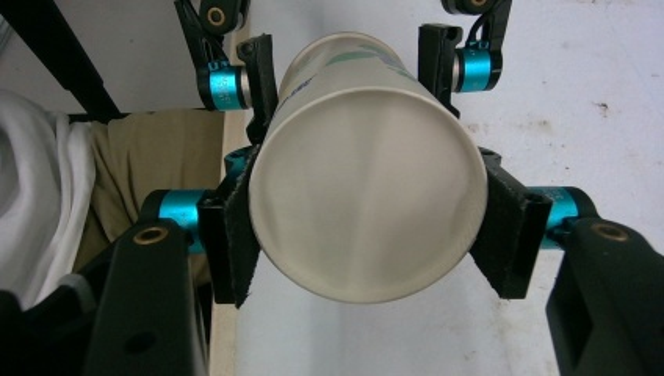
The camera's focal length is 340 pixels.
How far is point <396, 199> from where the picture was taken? It's roughly 8.0 cm from the lens.
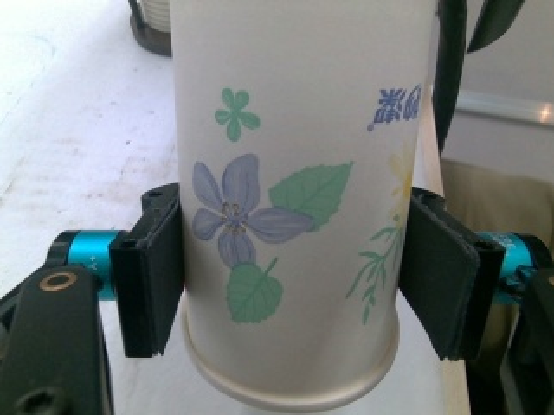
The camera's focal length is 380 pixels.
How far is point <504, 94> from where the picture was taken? It's roughly 114.9 cm from the lens.
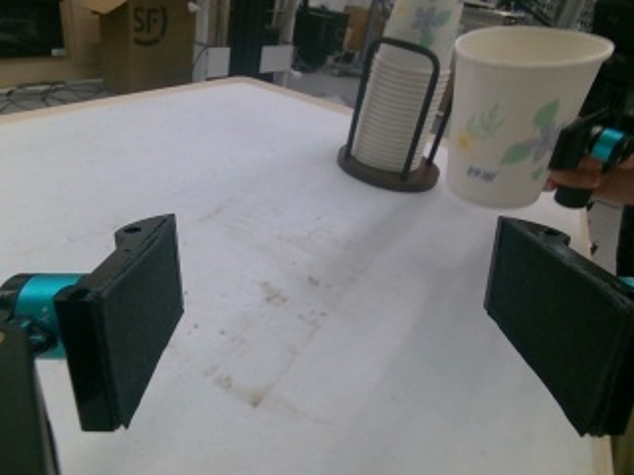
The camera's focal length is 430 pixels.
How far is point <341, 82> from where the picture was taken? It's roughly 365.7 cm from the lens.
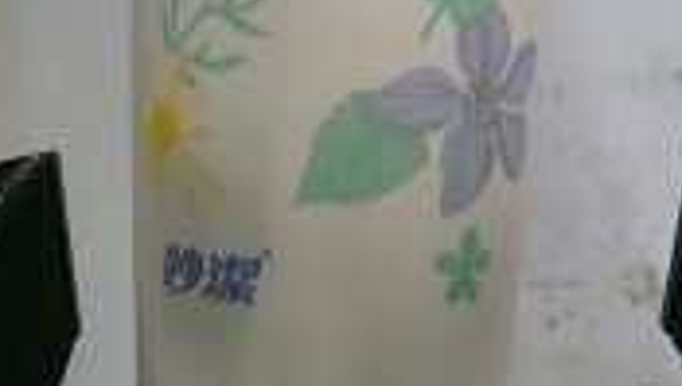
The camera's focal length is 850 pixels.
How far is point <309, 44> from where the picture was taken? It's roughly 8.4 cm from the lens.
